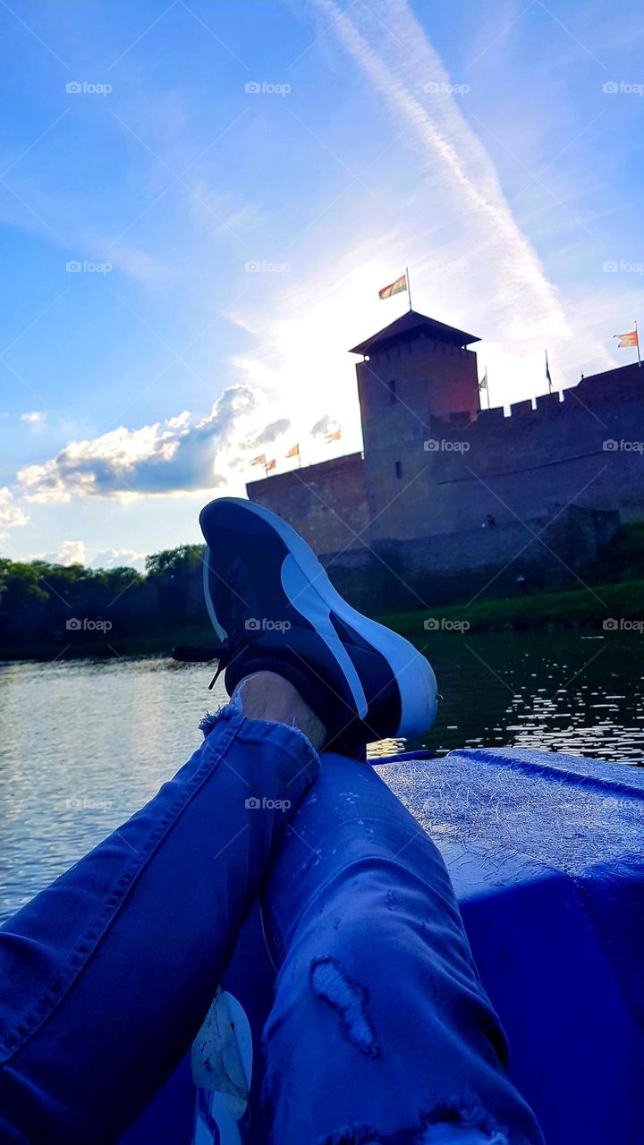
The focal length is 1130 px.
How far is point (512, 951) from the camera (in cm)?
86.8
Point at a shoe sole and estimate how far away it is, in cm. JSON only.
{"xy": [369, 630], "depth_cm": 98.0}
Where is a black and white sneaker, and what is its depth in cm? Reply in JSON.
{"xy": [306, 630], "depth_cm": 96.9}
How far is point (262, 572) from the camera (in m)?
1.015
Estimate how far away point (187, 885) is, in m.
0.853
